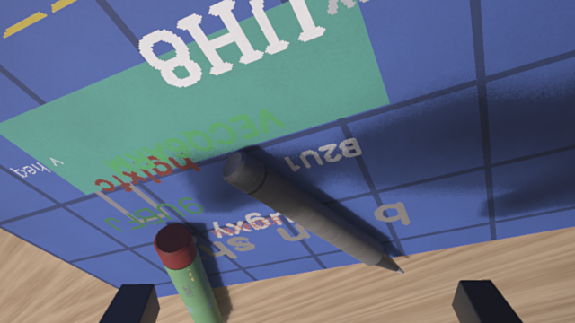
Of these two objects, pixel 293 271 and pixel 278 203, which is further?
pixel 293 271

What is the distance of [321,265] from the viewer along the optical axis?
17.6 centimetres

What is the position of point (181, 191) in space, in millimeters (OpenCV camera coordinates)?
(-37, 11, 134)

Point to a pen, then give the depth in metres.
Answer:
(304,210), 0.126 metres

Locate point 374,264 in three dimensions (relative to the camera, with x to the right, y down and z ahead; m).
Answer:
(0.034, 0.041, 0.151)

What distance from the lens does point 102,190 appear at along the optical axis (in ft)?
0.44

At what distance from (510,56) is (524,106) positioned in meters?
0.02

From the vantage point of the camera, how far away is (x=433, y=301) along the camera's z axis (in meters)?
0.21

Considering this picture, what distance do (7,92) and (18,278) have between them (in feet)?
0.46

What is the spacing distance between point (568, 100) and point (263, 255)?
4.87 inches

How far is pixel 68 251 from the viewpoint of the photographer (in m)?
0.17

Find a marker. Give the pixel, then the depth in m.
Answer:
(187,272), 0.154 m

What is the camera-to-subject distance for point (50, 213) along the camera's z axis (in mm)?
147

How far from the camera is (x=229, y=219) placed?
0.15 meters

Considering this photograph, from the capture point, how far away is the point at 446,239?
0.16 meters

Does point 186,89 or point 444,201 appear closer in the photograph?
point 186,89

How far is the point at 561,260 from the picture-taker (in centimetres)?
17.2

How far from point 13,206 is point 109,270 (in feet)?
0.19

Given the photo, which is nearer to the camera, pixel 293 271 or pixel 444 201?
pixel 444 201
